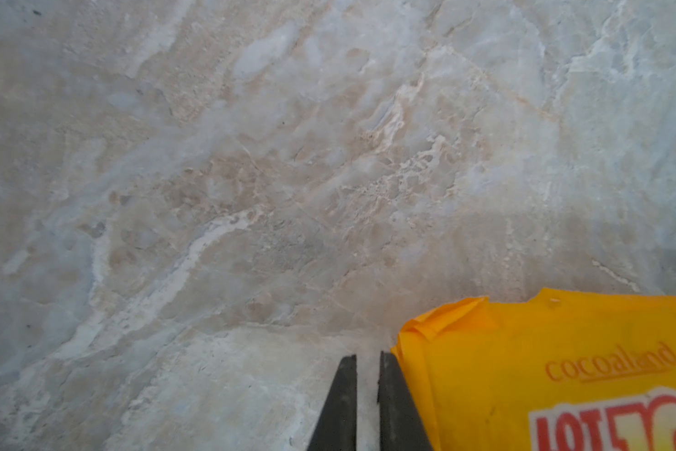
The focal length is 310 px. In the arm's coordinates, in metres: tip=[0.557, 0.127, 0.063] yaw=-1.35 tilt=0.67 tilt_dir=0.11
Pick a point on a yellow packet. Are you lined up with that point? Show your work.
Yellow packet: at (562, 367)
Spot straight below the gripper: (356, 341)
Error right in the picture ≈ 0.061 m
Error up in the picture ≈ 0.002 m
Picture right, in the arm's axes = (cos(yaw), sin(yaw)) = (cos(-1.35), sin(-1.35)) = (0.219, -0.976)
Picture up, in the arm's axes = (-sin(yaw), cos(yaw)) = (0.976, 0.219)
Move = error right * picture right + error up * picture up = 0.061 * (0.219, -0.976) + 0.002 * (0.976, 0.219) = (0.015, -0.059) m
Goal = tip + move = (0.557, 0.127) + (0.015, -0.059) = (0.572, 0.068) m
Length of the move = sqrt(0.015^2 + (-0.059)^2) = 0.061 m
Lined up (within 0.02 m)? 0.061 >= 0.02, so no
